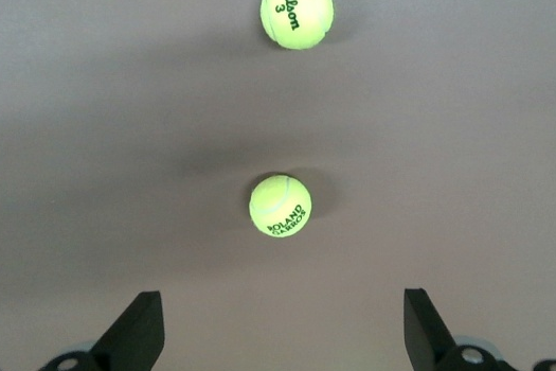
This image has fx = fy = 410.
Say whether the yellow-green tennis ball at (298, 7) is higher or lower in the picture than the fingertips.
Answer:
higher
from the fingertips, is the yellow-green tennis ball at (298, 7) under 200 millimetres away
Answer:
no
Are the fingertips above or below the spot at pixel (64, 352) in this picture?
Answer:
above
